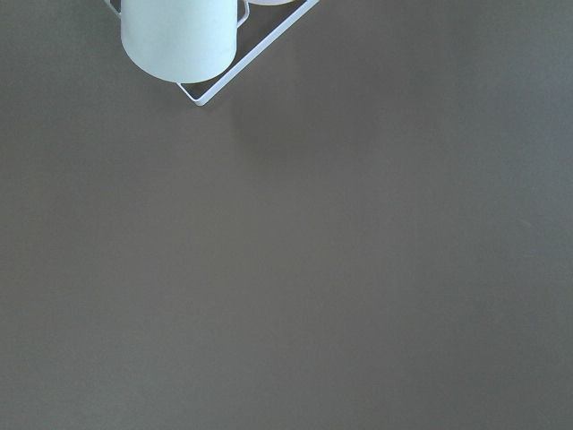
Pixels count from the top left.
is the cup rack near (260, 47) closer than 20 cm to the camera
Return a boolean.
false
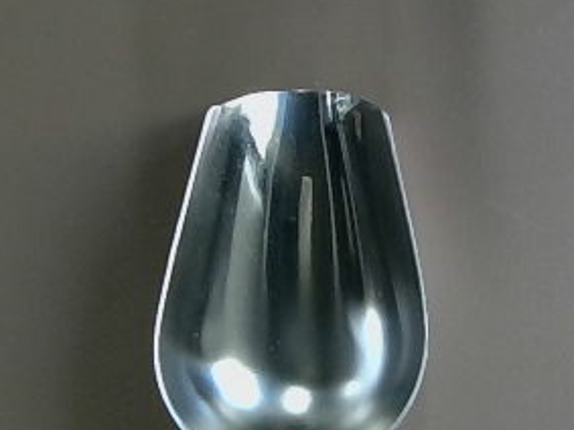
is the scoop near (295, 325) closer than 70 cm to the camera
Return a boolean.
true
